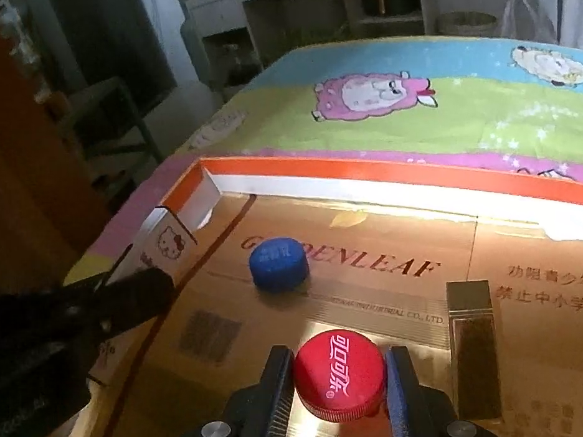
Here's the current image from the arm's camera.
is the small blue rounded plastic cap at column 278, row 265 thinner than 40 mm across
yes

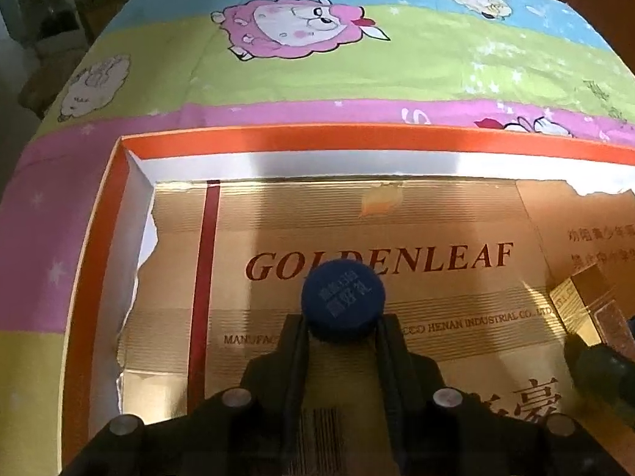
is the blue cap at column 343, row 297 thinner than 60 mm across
yes

